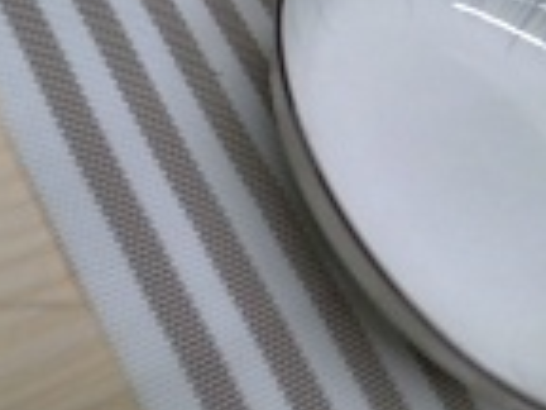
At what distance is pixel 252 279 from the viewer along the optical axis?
8.65 inches

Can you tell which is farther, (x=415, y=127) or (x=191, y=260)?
(x=415, y=127)

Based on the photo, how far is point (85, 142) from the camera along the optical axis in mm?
213

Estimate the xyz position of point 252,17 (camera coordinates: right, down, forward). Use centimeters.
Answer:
(-0.8, -6.2, 27.1)

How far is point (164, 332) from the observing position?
0.651ft

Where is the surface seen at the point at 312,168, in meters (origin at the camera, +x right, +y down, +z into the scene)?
(0.009, -0.009, 0.209)

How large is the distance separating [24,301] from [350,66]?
14.3cm

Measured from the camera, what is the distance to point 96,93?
8.76 inches

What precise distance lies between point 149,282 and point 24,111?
2.16 inches

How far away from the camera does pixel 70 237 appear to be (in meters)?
0.20

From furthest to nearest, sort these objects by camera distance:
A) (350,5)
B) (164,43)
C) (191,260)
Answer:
(350,5), (164,43), (191,260)

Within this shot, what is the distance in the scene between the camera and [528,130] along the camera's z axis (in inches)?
12.32

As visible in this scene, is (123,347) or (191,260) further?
(191,260)

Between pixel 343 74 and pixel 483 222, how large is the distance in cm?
6.7

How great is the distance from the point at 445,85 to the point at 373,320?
105mm

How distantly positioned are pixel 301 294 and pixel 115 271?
54 millimetres

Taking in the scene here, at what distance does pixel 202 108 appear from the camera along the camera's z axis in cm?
24.0

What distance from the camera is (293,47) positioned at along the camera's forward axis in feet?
0.82

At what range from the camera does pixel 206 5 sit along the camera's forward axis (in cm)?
26.2

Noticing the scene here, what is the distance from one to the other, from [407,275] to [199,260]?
69 millimetres

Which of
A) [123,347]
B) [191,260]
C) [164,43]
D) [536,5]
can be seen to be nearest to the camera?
[123,347]

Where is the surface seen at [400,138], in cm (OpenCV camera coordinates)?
(4.1, -2.2, 27.8)

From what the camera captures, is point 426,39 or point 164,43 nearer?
point 164,43
